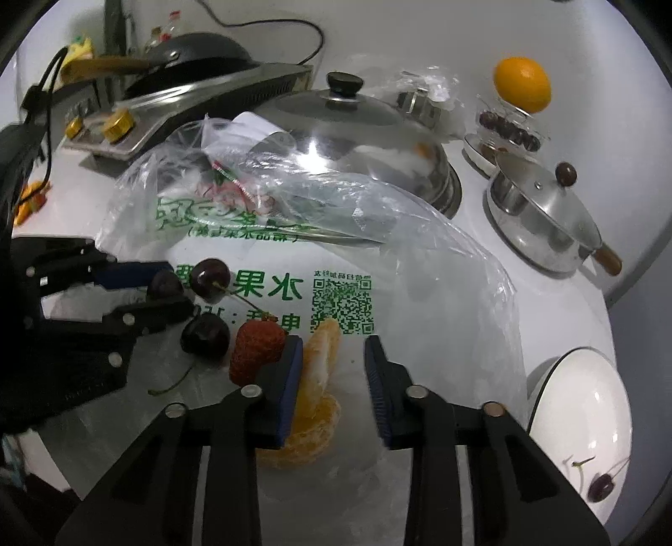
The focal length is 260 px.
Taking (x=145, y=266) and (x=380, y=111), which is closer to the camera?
(x=145, y=266)

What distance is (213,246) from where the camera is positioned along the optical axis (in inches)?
7.47

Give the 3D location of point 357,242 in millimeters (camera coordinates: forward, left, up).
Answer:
(204, -20, 25)

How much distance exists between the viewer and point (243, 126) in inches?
6.66

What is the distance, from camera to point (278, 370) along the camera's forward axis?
0.09 metres

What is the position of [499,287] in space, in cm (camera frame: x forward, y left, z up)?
(12.4, -9.4, -0.8)

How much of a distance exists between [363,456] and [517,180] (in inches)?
10.52

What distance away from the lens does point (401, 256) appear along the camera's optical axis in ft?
0.53

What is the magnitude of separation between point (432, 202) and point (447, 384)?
7.67 inches

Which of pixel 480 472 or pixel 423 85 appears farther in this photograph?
pixel 423 85

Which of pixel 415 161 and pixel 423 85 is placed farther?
pixel 423 85

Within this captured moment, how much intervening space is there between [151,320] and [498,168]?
0.34m

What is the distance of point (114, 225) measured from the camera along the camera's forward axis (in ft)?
0.40

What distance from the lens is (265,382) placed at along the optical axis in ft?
0.27

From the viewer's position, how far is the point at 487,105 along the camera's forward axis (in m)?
0.28

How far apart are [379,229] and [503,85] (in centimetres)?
33.5

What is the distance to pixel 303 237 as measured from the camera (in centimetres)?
20.4

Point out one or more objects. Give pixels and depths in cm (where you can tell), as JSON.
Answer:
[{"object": "white bowl", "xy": [584, 403]}, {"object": "strawberry", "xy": [256, 353], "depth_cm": 11.6}, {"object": "large steel lid", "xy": [348, 125], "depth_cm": 22.4}, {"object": "small lidded pan", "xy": [542, 219], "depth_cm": 18.1}, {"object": "orange segment", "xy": [318, 370], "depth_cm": 12.0}, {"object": "whole orange", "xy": [522, 85]}]
